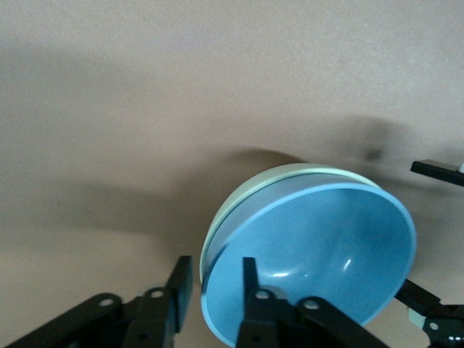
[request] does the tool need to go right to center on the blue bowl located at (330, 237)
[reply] yes
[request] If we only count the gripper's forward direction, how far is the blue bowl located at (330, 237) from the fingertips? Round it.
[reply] approx. 0.05 metres
